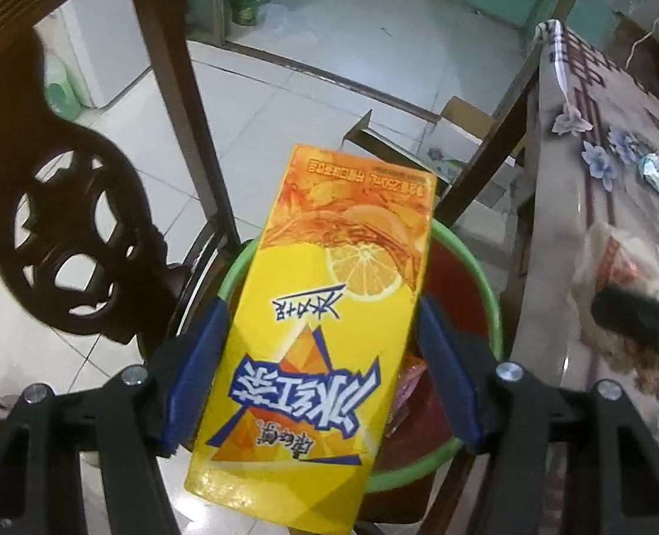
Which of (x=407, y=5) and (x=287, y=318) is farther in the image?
(x=407, y=5)

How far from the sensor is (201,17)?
4.134 feet

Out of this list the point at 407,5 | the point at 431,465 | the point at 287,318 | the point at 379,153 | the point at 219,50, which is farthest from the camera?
the point at 407,5

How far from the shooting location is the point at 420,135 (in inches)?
50.48

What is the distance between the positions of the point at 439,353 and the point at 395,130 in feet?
4.298

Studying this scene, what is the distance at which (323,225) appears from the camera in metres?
0.123

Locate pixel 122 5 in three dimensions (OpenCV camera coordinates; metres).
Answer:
(-0.761, -0.907, 0.901)

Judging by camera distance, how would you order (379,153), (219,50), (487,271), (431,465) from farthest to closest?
(219,50)
(487,271)
(379,153)
(431,465)

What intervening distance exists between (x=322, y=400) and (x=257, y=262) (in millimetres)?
49

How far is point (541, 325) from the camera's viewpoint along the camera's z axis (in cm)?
24.1

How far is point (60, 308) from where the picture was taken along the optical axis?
0.775ft

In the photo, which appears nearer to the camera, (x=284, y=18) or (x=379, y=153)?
(x=379, y=153)

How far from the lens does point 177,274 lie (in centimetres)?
42.5

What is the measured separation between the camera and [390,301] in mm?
116

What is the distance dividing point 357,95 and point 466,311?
123.6 cm

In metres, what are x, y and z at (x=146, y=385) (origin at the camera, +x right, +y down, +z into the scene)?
(-0.042, 0.029, 0.076)

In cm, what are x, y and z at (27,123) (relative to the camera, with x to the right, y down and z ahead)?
(-20.0, -8.5, 16.4)

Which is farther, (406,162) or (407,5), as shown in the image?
(407,5)

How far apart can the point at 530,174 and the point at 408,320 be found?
0.354 meters

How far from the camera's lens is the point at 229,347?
11.0cm

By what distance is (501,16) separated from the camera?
183.9 cm

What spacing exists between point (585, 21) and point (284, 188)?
1.247m

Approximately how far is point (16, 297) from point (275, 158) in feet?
3.426
